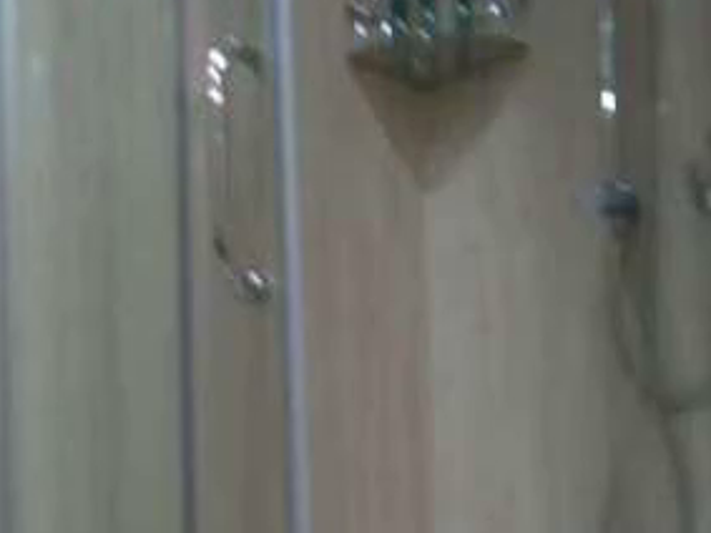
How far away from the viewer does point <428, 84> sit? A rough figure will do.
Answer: 154 cm
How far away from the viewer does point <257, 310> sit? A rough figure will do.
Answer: 65 cm
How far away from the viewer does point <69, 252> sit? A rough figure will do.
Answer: 98 cm
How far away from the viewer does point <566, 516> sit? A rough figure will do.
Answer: 131 cm
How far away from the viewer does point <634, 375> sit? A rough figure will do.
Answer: 127 cm
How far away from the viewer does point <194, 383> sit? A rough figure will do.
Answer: 66 cm
